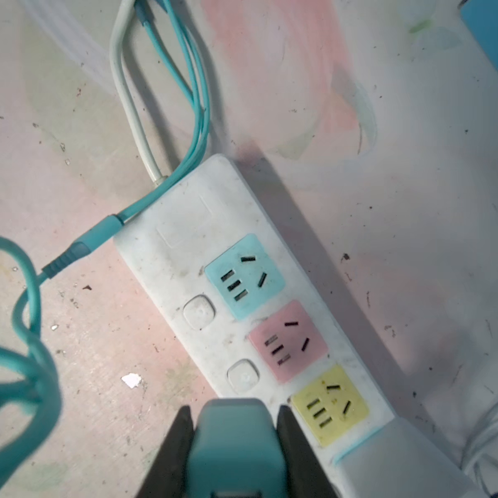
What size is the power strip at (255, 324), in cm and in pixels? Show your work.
Real span ≈ 16.7 cm
Edges: (166, 193), (344, 455)
Span in the image = √((344 - 166)² + (455 - 193)²) = 317 px
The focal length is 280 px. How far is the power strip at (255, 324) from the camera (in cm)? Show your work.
Distance = focal length × real span / span in the image = 280 × 16.7 / 317 = 14.8 cm
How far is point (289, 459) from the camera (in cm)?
7.2
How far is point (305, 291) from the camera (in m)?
0.155
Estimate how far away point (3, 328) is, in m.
0.184
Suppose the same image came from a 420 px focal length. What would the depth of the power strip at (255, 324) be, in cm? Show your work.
Distance = focal length × real span / span in the image = 420 × 16.7 / 317 = 22.1 cm
